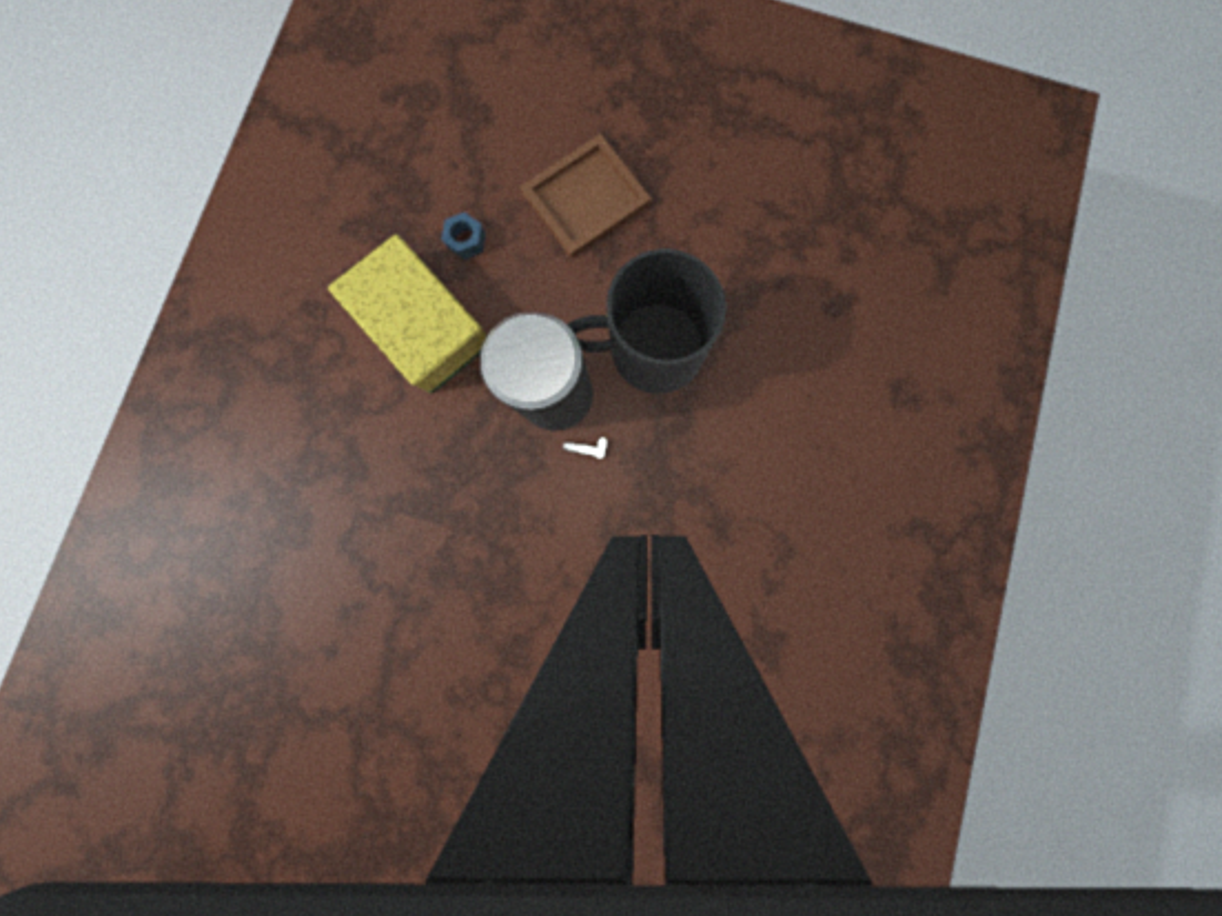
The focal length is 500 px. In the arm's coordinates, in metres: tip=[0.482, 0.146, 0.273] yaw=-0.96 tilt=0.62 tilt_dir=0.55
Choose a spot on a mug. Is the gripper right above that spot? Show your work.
Mug: pixel (659, 320)
Spot straight below the gripper: (634, 512)
Error right in the picture ≈ 0.023 m
Error up in the picture ≈ 0.173 m
Picture right, in the arm's axes = (cos(yaw), sin(yaw)) = (cos(-0.96), sin(-0.96)) = (0.574, -0.819)
Picture up, in the arm's axes = (-sin(yaw), cos(yaw)) = (0.819, 0.574)
Move = error right × picture right + error up × picture up = 0.023 × (0.574, -0.819) + 0.173 × (0.819, 0.574) = (0.155, 0.080) m
Goal = tip + move = (0.482, 0.146) + (0.155, 0.080) = (0.637, 0.226) m
Distance to move = √(0.155² + 0.080²) = 0.174 m
Lined up (within 0.02 m)? 0.174 ≥ 0.02, so no
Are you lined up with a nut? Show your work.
Nut: pixel (460, 227)
Spot straight below the gripper: (634, 512)
Error right in the picture ≈ -0.159 m
Error up in the picture ≈ 0.257 m
Picture right, in the arm's axes = (cos(yaw), sin(yaw)) = (cos(-0.96), sin(-0.96)) = (0.574, -0.819)
Picture up, in the arm's axes = (-sin(yaw), cos(yaw)) = (0.819, 0.574)
Move = error right × picture right + error up × picture up = -0.159 × (0.574, -0.819) + 0.257 × (0.819, 0.574) = (0.119, 0.278) m
Goal = tip + move = (0.482, 0.146) + (0.119, 0.278) = (0.601, 0.424) m
Distance to move = √(0.119² + 0.278²) = 0.302 m
Lined up (within 0.02 m)? 0.302 ≥ 0.02, so no
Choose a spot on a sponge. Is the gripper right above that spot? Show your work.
Sponge: pixel (411, 316)
Spot straight below the gripper: (634, 512)
Error right in the picture ≈ -0.184 m
Error up in the picture ≈ 0.161 m
Picture right, in the arm's axes = (cos(yaw), sin(yaw)) = (cos(-0.96), sin(-0.96)) = (0.574, -0.819)
Picture up, in the arm's axes = (-sin(yaw), cos(yaw)) = (0.819, 0.574)
Move = error right × picture right + error up × picture up = -0.184 × (0.574, -0.819) + 0.161 × (0.819, 0.574) = (0.026, 0.243) m
Goal = tip + move = (0.482, 0.146) + (0.026, 0.243) = (0.508, 0.389) m
Distance to move = √(0.026² + 0.243²) = 0.244 m
Lined up (within 0.02 m)? 0.244 ≥ 0.02, so no
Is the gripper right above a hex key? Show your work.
Hex key: pixel (586, 449)
Spot straight below the gripper: (634, 512)
Error right in the picture ≈ -0.042 m
Error up in the picture ≈ 0.055 m
Picture right, in the arm's axes = (cos(yaw), sin(yaw)) = (cos(-0.96), sin(-0.96)) = (0.574, -0.819)
Picture up, in the arm's axes = (-sin(yaw), cos(yaw)) = (0.819, 0.574)
Move = error right × picture right + error up × picture up = -0.042 × (0.574, -0.819) + 0.055 × (0.819, 0.574) = (0.021, 0.066) m
Goal = tip + move = (0.482, 0.146) + (0.021, 0.066) = (0.503, 0.212) m
Distance to move = √(0.021² + 0.066²) = 0.069 m
Lined up (within 0.02 m)? 0.069 ≥ 0.02, so no
